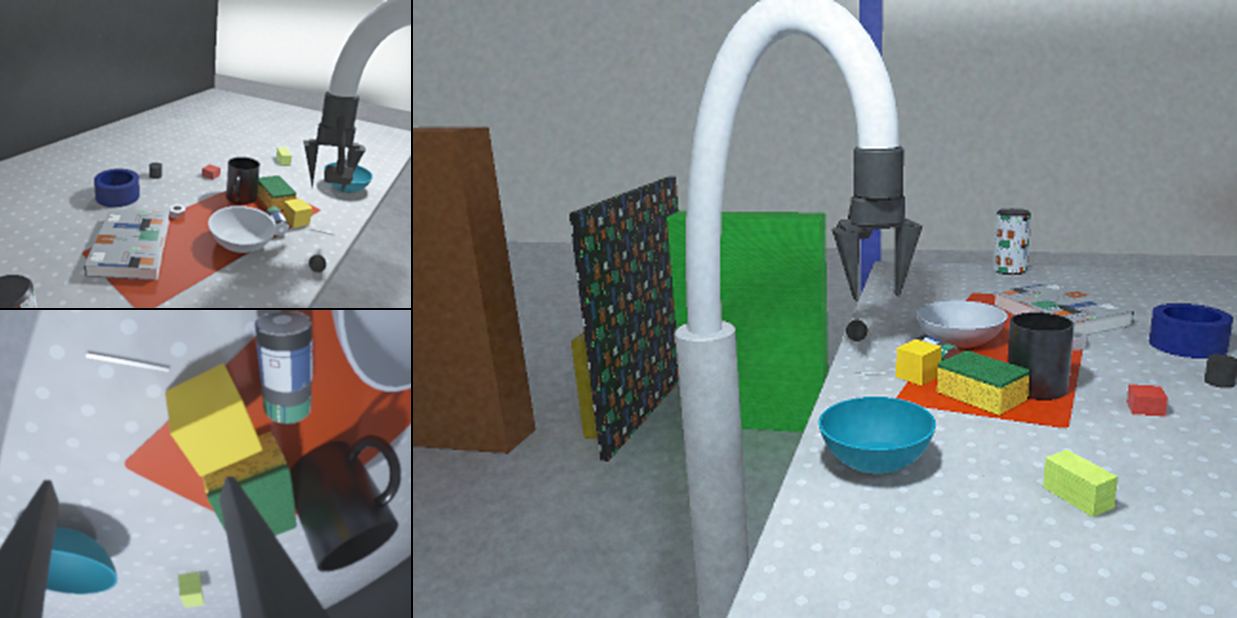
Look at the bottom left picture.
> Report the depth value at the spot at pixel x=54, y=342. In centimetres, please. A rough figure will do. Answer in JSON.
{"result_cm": 15}
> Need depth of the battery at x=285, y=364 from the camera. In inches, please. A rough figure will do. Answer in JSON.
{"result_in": 6}
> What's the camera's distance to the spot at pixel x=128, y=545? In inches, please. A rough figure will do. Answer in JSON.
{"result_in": 13}
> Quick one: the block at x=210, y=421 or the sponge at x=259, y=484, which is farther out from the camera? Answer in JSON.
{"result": "sponge"}
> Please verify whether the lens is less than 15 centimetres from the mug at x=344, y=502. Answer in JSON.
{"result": false}
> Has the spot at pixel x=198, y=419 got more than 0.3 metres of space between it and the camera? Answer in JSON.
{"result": false}
